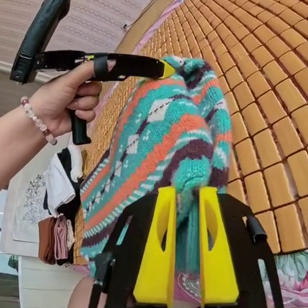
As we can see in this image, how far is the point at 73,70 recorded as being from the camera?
0.219 meters

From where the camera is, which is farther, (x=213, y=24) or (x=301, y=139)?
(x=213, y=24)

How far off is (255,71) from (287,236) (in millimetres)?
218

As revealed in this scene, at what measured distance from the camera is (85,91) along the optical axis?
0.242 metres

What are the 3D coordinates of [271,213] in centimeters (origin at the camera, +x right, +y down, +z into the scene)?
(11.6, 5.6, 14.8)

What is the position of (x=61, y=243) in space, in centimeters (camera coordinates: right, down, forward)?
(-59.9, 51.8, 97.0)

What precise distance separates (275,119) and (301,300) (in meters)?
0.201

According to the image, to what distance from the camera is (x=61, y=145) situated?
1776mm

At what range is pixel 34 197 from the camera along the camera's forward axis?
141.3 cm

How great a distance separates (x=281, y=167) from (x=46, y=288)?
1889 mm

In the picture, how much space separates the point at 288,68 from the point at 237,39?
140 mm

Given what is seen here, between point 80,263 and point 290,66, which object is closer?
point 290,66

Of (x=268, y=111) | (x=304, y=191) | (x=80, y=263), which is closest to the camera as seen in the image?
(x=304, y=191)

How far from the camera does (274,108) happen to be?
18.1 cm

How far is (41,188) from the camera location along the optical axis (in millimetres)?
1477

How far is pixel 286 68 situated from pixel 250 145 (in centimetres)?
11.5

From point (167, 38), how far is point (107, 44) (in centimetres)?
165.2

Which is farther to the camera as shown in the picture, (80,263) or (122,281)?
(80,263)

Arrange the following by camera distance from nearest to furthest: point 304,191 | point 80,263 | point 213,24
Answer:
point 304,191
point 213,24
point 80,263

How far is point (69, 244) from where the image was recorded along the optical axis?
3.234ft

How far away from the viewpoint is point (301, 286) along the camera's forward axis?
100 mm

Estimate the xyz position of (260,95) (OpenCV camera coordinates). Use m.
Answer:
(0.132, -0.080, 0.204)

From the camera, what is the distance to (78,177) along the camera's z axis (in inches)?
38.31
